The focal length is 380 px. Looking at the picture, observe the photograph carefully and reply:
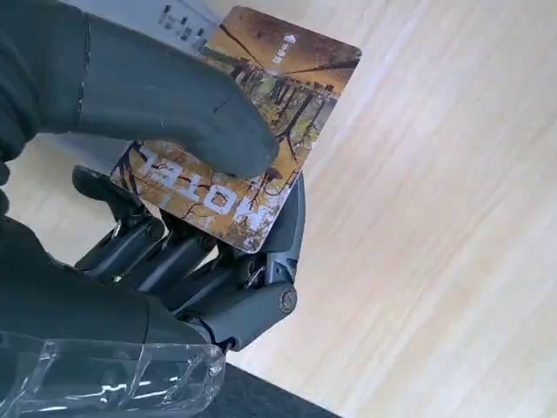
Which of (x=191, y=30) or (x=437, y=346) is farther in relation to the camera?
(x=437, y=346)

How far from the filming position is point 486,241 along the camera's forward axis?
0.26 metres

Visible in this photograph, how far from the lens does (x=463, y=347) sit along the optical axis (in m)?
0.27

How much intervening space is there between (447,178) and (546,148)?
71 millimetres

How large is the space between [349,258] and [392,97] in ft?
0.33

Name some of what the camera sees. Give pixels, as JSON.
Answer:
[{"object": "sensor", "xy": [161, 14]}, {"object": "card", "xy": [292, 75]}]

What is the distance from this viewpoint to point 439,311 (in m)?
0.26

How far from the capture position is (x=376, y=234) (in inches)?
9.46

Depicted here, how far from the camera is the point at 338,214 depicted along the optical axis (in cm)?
23.2

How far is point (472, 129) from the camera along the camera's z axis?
23.7 centimetres

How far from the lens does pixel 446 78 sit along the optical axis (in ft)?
0.74

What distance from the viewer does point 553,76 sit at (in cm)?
23.9

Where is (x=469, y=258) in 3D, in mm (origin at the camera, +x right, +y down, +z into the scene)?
(129, 33, 259)

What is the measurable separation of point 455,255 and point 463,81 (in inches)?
4.38

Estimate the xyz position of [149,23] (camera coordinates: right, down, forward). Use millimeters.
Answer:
(-58, -82, 165)

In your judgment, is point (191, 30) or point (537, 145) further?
point (537, 145)

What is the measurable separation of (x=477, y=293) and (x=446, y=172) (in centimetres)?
9.2
